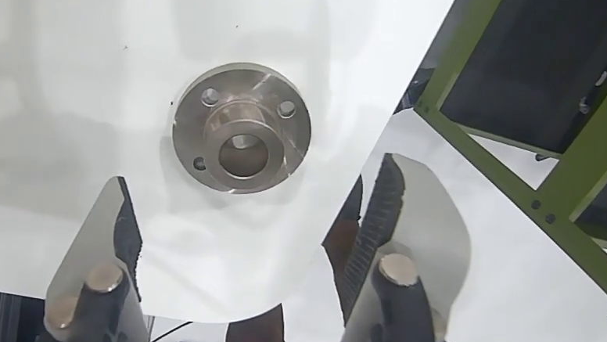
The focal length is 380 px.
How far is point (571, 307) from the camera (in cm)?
133.8
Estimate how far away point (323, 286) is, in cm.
114.6
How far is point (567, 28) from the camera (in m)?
0.604
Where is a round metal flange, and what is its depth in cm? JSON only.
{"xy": [242, 123], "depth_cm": 14.0}
